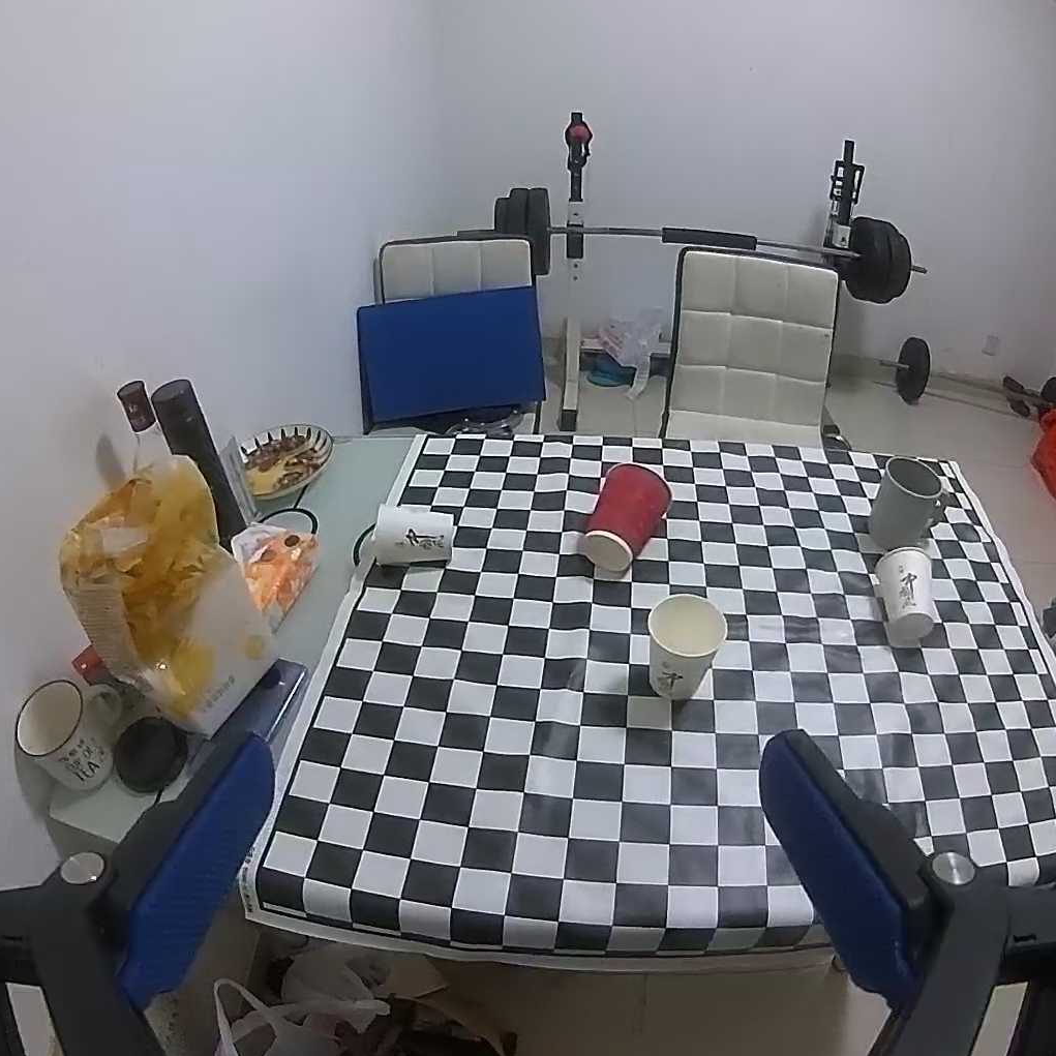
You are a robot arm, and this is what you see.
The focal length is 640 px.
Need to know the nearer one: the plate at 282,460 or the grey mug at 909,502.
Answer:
the grey mug
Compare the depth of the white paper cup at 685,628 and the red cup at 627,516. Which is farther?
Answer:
the red cup
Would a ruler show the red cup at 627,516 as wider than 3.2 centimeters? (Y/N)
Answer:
Y
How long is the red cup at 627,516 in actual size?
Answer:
13.3 centimeters
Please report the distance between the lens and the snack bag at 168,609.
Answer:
50.5 centimeters
